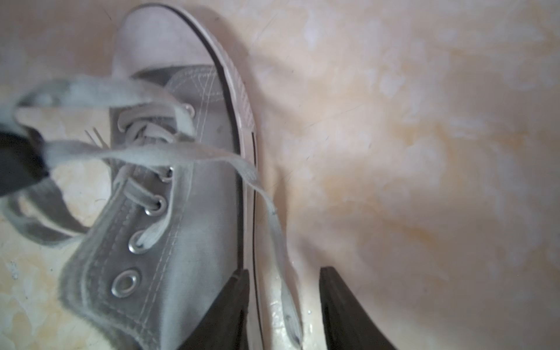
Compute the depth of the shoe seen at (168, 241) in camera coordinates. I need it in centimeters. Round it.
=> 9 centimetres.
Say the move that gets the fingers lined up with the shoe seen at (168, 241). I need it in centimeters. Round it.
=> Left 6 centimetres, up 2 centimetres.
